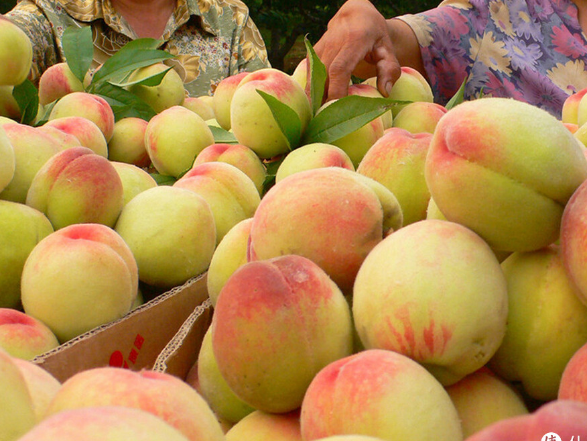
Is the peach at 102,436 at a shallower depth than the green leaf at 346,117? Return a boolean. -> true
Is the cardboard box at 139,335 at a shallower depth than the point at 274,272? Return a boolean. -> false
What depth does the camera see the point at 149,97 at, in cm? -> 110.1
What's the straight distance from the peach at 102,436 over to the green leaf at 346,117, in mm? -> 502
